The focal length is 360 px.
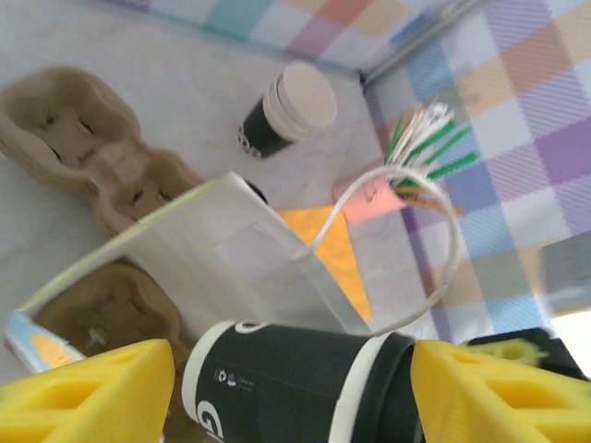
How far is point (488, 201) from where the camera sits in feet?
2.303

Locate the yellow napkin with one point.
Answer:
[322, 245]

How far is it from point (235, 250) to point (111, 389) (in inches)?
6.71

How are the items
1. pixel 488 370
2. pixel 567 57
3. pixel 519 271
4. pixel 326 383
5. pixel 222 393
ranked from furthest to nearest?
pixel 519 271
pixel 567 57
pixel 222 393
pixel 326 383
pixel 488 370

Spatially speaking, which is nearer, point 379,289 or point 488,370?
point 488,370

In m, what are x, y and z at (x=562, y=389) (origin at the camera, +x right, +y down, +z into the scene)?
(0.050, 0.030, 0.066)

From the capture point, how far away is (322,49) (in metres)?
0.739

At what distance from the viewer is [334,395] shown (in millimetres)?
148

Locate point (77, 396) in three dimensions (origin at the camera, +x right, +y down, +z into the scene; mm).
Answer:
(-42, 34, 71)

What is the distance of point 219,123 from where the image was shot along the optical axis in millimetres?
538

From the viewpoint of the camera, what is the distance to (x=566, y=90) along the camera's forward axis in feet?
1.956

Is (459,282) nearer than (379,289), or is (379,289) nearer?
(379,289)

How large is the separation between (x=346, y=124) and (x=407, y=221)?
0.882 ft

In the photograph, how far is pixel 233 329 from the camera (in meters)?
0.205

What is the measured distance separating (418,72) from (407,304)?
49.7cm

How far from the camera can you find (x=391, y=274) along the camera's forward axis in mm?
684

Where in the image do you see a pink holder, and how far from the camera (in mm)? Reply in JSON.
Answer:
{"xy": [368, 201], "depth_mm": 590}

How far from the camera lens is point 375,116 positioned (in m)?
0.863

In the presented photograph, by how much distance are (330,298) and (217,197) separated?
0.093 m
